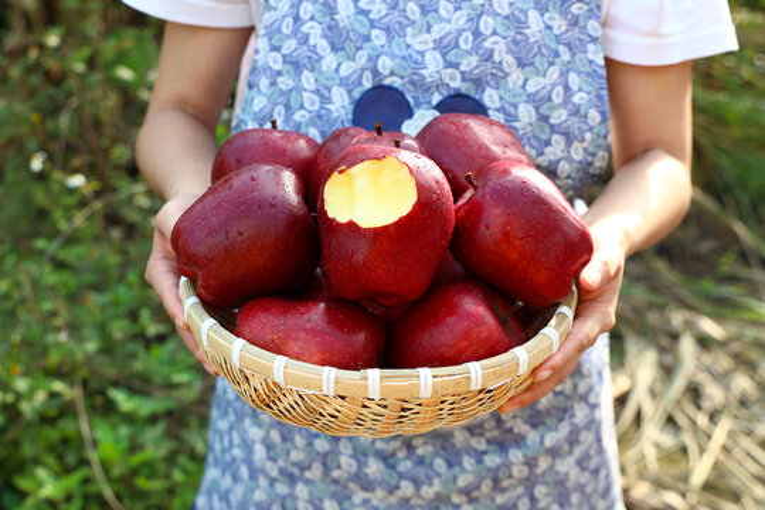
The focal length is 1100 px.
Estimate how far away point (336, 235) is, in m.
0.621
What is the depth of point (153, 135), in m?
0.830
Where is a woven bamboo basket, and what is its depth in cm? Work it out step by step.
Pixel: (370, 386)
Edge pixels: (206, 357), (526, 386)
Apparent span = sqrt((526 - 206)**2 + (386 - 357)**2) = 321 px
Real span ~ 17.4 cm
Distance from the camera = focal length * real span / apparent span = 1100 * 17.4 / 321 = 59.6 cm
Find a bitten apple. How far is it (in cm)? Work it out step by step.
Pixel: (383, 224)
Edge pixels: (373, 302), (394, 148)
Apparent span = sqrt((394 - 373)**2 + (302 - 148)**2) = 155 px
Real span ~ 8.8 cm
Distance from the camera = focal length * real span / apparent span = 1100 * 8.8 / 155 = 62.5 cm
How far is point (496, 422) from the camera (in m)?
0.772
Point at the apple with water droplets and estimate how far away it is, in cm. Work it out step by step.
Pixel: (313, 330)
Edge pixels: (237, 318), (384, 342)
Apparent span = sqrt((384 - 237)**2 + (342 - 318)**2) = 149 px
Real span ~ 8.5 cm
Distance from the camera = focal length * real span / apparent span = 1100 * 8.5 / 149 = 62.8 cm
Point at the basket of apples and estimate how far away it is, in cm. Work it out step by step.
Pixel: (378, 272)
Edge pixels: (180, 284), (588, 258)
Apparent span = sqrt((588 - 180)**2 + (284 - 258)**2) = 409 px
Real span ~ 23.8 cm
Distance from the camera = focal length * real span / apparent span = 1100 * 23.8 / 409 = 64.0 cm
